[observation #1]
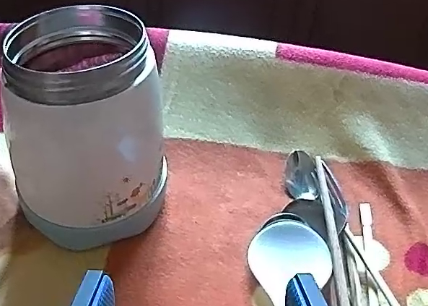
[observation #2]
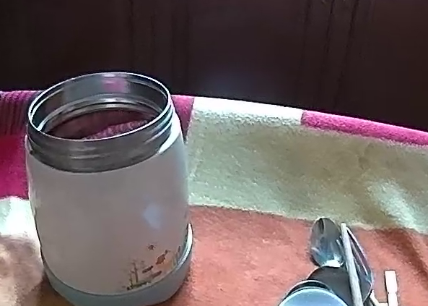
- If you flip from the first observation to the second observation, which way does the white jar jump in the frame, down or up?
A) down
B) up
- A) down
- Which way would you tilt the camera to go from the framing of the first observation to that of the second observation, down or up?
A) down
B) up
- B) up
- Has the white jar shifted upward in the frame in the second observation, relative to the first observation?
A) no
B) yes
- A) no
